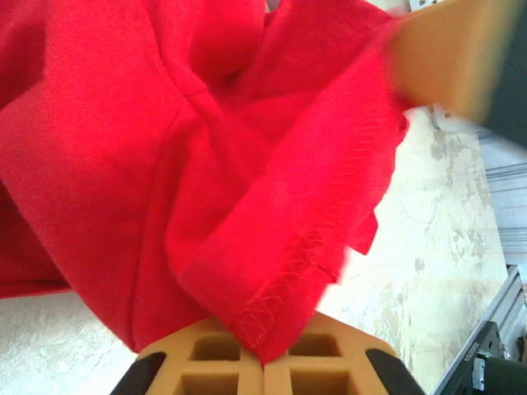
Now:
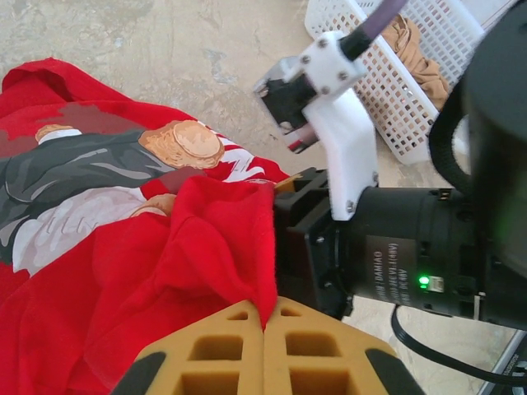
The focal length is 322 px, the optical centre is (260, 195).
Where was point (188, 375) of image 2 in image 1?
on the gripper
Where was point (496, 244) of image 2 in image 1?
out of view
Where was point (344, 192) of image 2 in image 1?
out of view
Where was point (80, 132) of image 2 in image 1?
out of view
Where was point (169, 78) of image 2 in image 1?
out of view
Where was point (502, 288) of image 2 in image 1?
moved
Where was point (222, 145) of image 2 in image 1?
out of view
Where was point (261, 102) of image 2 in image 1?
moved
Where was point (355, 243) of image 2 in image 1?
moved
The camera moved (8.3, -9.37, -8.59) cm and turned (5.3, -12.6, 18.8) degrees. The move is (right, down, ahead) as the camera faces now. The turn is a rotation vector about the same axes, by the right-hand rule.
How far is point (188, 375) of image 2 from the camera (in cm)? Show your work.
In image 1: it moves with the camera, so can't triangulate
Depth ~ 5.9 cm
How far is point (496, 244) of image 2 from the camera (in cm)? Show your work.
In image 1: out of view, so can't triangulate
Depth ~ 9.3 cm
